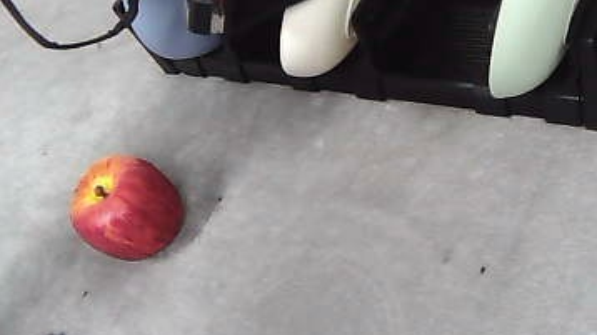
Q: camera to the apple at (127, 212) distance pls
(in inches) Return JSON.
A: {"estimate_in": 20}
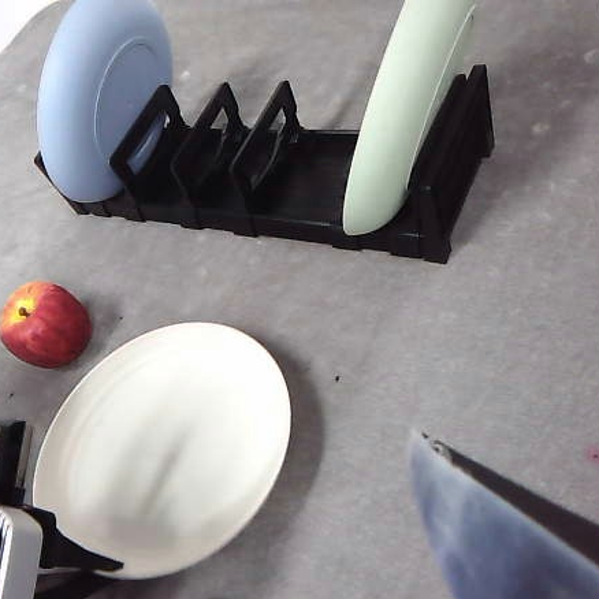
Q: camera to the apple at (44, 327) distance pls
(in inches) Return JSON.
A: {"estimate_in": 20}
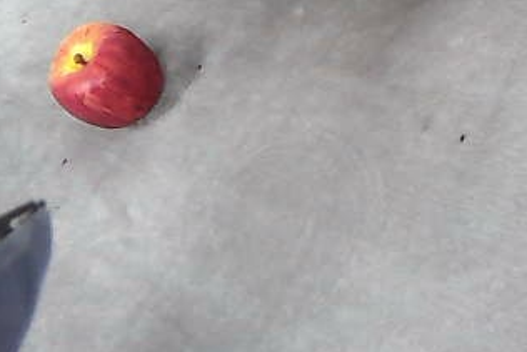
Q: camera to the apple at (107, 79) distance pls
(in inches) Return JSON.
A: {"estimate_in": 20}
